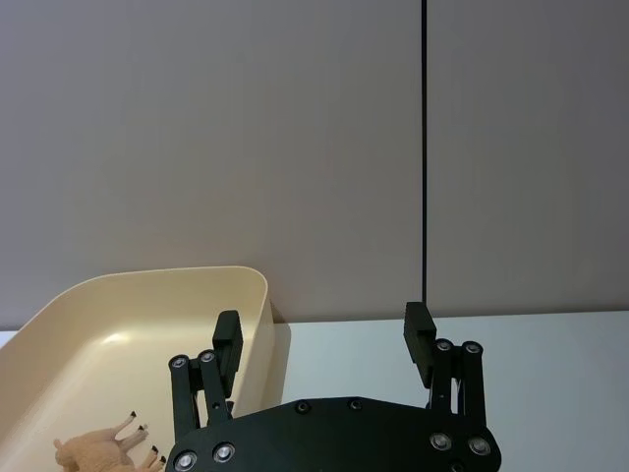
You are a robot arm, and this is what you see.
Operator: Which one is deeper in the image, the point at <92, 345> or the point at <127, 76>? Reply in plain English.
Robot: That's the point at <92, 345>.
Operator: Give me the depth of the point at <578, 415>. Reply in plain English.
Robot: Its depth is about 12.7 inches.
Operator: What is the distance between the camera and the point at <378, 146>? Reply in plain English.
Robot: Approximately 13.7 inches.
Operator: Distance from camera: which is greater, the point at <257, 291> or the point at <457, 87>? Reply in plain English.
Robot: The point at <257, 291>, it's more distant.
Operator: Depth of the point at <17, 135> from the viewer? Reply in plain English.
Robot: I'd say 14.4 inches.
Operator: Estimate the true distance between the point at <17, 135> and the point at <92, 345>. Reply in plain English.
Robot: Around 9.4 inches, point to point.
